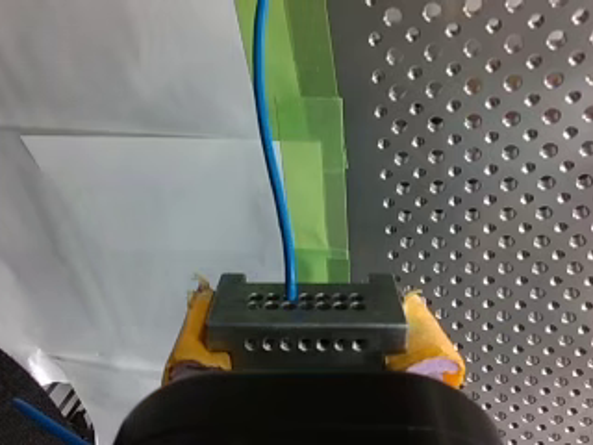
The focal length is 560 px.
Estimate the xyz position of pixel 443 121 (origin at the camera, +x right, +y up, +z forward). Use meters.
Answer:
(0.084, 0.057, 0.319)

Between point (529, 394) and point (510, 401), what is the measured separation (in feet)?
0.050

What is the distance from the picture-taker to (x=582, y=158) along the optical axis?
31.2cm

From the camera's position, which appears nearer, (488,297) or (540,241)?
(540,241)

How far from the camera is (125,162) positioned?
15.41 inches

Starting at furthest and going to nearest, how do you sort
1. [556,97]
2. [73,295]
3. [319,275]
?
[73,295]
[319,275]
[556,97]

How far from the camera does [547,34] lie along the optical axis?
283 mm

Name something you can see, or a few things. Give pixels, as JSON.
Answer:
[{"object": "blue cable", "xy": [273, 167]}, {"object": "black connector", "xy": [306, 310]}]

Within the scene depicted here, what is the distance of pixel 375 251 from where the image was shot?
14.80 inches

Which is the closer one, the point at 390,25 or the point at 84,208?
the point at 390,25

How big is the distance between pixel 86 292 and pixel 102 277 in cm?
3.3

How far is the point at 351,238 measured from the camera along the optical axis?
1.230 feet

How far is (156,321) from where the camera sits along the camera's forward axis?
490 millimetres

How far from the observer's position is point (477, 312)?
1.261 feet

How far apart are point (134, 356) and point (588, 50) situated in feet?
1.466

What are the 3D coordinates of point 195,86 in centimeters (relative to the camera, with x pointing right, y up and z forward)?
(-6.2, 8.3, 34.5)

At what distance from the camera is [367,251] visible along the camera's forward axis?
0.377 m

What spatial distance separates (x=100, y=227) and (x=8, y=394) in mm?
237
